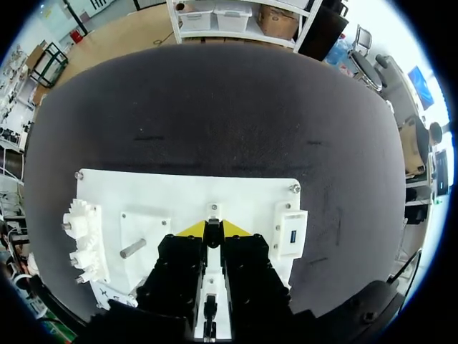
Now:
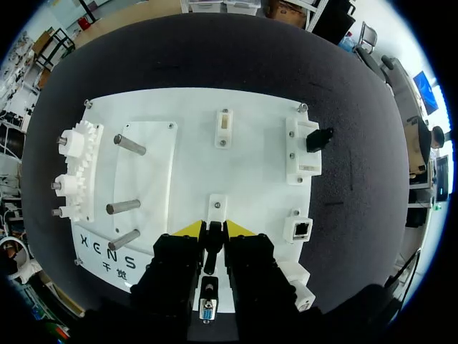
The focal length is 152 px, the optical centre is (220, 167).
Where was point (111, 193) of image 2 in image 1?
[123, 265]
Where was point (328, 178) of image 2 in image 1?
[314, 243]
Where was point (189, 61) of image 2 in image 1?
[174, 131]
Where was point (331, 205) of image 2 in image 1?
[314, 263]
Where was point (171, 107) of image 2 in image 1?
[161, 197]
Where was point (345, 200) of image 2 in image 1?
[329, 255]
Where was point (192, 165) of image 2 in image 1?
hidden
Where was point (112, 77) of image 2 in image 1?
[97, 142]
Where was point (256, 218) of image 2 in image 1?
hidden
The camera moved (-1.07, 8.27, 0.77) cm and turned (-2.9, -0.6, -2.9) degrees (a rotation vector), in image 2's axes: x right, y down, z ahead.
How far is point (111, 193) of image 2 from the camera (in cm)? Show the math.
In image 1: (123, 265)
Lens distortion: too large to triangulate
Estimated depth ≈ 12.9 cm
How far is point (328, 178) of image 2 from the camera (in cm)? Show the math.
In image 1: (314, 243)
Lens distortion: too large to triangulate
Estimated depth ≈ 14.5 cm
